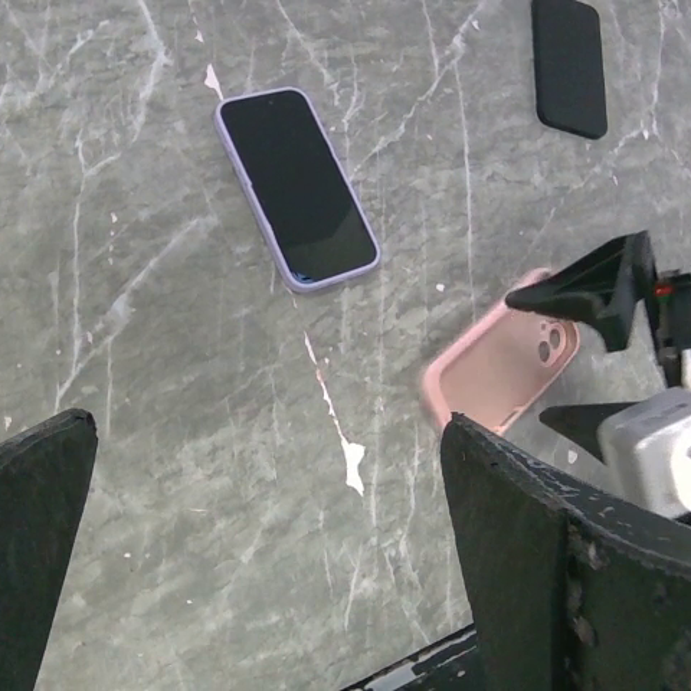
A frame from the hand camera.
From the viewpoint of this photo, the lavender case is 16.6 inches away.
Physically, the lilac phone is about 6.0 inches in length.
The camera sees the lilac phone at a depth of 17.3 inches.
